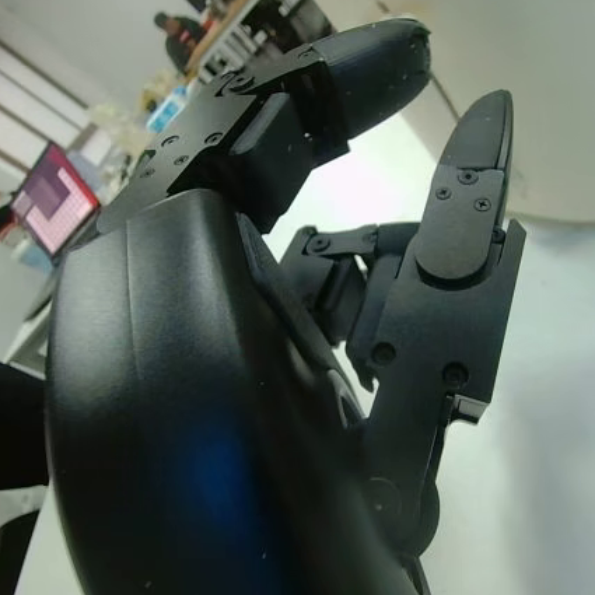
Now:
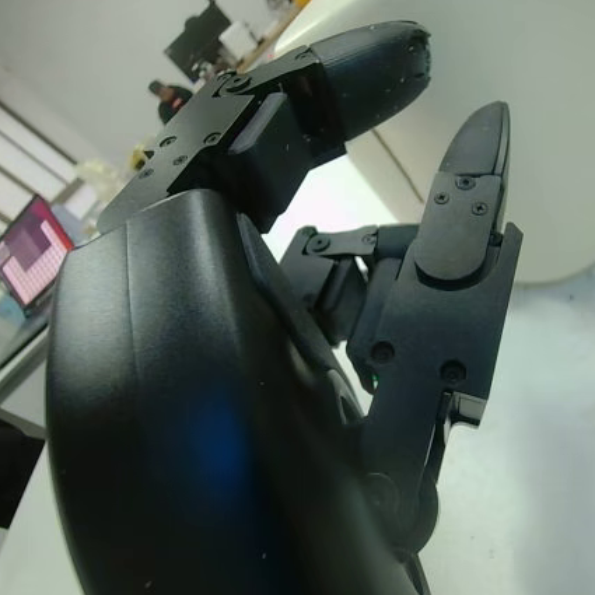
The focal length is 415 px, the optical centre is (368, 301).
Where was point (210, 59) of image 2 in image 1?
out of view
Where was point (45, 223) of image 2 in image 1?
[62, 171]
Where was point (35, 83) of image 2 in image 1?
[39, 23]
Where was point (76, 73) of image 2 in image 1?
[79, 9]
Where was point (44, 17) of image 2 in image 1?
out of view
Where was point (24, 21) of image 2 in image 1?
out of view
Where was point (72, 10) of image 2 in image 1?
out of view
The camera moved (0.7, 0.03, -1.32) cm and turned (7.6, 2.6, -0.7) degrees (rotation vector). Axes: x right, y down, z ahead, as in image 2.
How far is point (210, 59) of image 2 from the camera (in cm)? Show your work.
In image 1: out of view, so can't triangulate
Depth ≈ 287.1 cm
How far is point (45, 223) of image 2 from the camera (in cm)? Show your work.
In image 1: (62, 171)
Lens distortion: small
Corrected for the turn = (62, 171) rotated by (-7.6, -2.6, 0.7) degrees = (44, 222)
Shift in x = 44 - 45 = -1 px, too small to triangulate
Depth ≈ 134.8 cm
